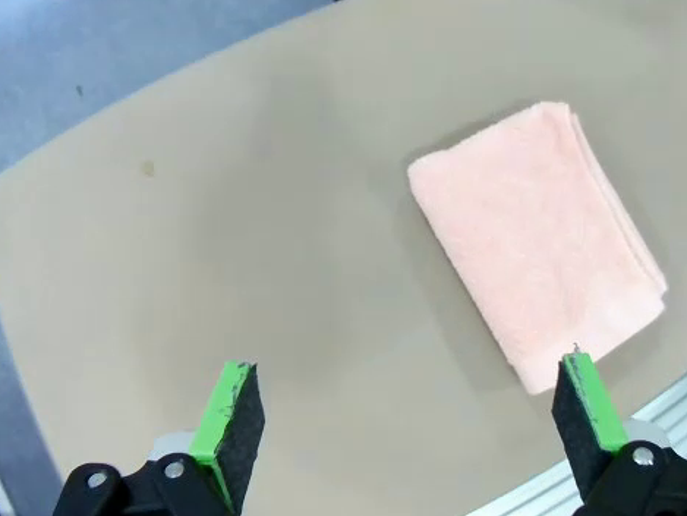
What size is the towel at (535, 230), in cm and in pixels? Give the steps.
Real size ~ 25.9 cm
Edges: (481, 131), (604, 355)
Apparent size = sqrt((604 - 481)**2 + (355 - 131)**2) = 256 px
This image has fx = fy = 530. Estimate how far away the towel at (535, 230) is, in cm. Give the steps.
Depth = focal length * real size / apparent size = 530 * 25.9 / 256 = 53.6 cm
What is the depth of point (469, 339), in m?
0.553
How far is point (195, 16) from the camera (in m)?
1.543
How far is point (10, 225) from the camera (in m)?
0.521
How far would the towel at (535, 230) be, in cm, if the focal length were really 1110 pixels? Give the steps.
Depth = focal length * real size / apparent size = 1110 * 25.9 / 256 = 112.3 cm
